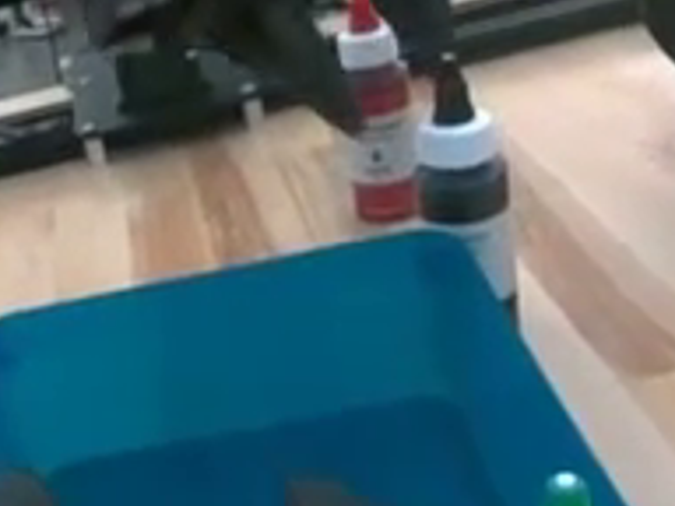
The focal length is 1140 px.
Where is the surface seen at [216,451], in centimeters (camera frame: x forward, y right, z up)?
(44.8, -4.8, -7.8)

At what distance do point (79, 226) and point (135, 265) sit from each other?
0.256 ft

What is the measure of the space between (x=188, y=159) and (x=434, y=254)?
0.33m

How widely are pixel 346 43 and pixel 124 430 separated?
9.06 inches

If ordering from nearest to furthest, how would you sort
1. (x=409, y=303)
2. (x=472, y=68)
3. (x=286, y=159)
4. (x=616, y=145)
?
(x=409, y=303) < (x=616, y=145) < (x=286, y=159) < (x=472, y=68)

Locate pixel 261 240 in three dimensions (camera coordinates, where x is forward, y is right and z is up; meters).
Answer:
(0.613, -0.042, 0.006)

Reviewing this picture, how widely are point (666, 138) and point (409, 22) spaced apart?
0.761 ft

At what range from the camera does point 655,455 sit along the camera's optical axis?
42.0 cm

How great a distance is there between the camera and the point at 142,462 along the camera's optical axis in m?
0.45

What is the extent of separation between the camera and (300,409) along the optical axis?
0.46 m

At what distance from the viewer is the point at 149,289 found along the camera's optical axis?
43.2cm

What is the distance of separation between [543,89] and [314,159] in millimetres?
148

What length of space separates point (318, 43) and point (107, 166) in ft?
1.10

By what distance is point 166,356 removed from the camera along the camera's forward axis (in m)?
0.44

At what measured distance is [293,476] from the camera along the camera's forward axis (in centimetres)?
43.0

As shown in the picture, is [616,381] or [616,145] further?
[616,145]

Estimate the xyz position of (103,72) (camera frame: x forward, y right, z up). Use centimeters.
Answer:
(81.4, -16.8, 13.0)

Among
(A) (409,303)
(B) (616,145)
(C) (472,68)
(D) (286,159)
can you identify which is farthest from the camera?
(C) (472,68)

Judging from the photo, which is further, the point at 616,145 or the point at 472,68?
the point at 472,68

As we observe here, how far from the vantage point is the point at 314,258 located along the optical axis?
43.8 cm

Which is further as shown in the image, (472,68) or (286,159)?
(472,68)

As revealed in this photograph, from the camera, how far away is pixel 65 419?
0.44 meters

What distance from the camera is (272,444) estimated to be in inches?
17.67
